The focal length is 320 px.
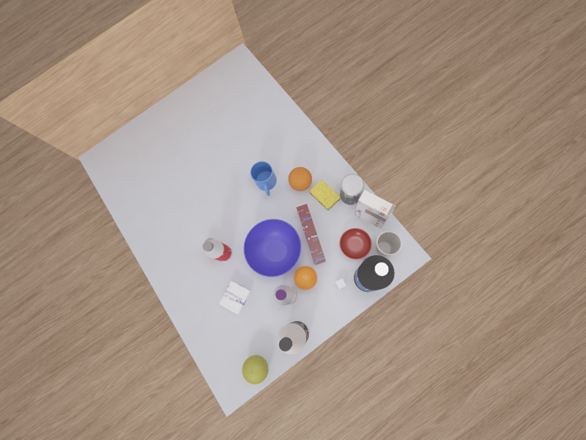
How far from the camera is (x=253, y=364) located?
0.961 meters

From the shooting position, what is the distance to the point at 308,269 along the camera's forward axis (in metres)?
1.021

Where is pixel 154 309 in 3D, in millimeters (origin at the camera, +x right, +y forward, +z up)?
(-749, 1743, -486)

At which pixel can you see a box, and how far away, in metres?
(310, 235), 1.066 metres

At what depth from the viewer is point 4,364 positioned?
176.5 centimetres

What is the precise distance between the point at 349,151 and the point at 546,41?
1.314 metres

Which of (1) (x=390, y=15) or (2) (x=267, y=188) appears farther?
(1) (x=390, y=15)

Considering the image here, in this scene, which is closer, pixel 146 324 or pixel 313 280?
pixel 313 280

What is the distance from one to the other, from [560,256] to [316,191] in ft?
4.402

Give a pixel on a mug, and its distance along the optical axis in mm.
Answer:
[263,174], 1183 mm

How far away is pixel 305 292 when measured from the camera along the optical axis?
41.94 inches

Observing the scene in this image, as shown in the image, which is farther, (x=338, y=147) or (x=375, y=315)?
(x=338, y=147)

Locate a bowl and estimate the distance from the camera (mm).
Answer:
(272, 248), 1111 mm

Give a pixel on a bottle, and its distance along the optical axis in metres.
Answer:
(285,295), 0.901 metres

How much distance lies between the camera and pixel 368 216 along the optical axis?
40.83 inches

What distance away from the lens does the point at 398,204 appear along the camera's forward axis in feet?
5.683

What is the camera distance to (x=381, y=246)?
3.512 feet

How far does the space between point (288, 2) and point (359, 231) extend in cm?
185.4

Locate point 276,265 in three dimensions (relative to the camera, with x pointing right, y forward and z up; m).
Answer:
(-0.056, 1.090, -0.155)

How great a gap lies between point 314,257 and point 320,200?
0.200m

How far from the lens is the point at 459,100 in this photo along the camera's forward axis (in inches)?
72.37
